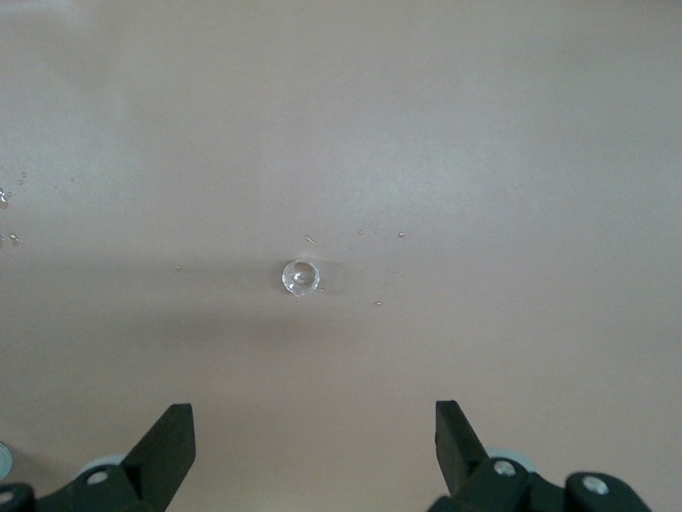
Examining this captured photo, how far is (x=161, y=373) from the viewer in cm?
65.0

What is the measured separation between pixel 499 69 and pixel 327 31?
0.854 feet

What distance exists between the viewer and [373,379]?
2.152 ft

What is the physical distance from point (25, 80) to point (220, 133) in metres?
0.294

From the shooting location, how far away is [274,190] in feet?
2.040

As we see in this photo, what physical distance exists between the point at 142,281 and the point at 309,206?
283mm

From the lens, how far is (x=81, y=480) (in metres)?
0.101

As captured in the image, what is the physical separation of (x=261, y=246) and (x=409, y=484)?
1.502ft

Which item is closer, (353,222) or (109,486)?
(109,486)

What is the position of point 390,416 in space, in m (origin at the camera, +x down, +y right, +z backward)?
(0.256, 0.076, -0.663)

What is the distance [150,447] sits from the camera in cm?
12.7

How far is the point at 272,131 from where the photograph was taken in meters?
0.613

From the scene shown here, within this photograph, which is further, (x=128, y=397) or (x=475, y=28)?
(x=128, y=397)

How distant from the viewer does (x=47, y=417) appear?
2.151 feet

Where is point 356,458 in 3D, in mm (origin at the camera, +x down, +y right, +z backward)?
(327, 21, -669)

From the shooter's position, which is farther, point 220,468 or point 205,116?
point 220,468

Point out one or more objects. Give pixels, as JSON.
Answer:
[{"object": "glass cup", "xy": [301, 276]}]

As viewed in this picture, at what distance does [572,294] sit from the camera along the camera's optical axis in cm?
64.6
